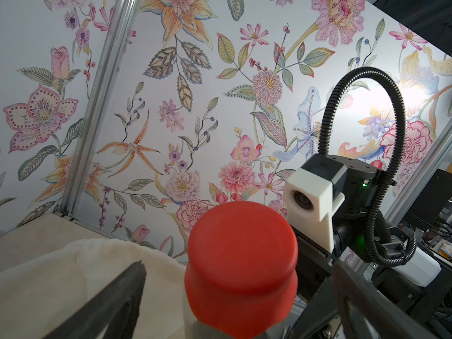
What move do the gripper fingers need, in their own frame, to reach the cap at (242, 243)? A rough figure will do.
right by 0.00 meters, up by 0.01 meters, forward by 0.01 meters
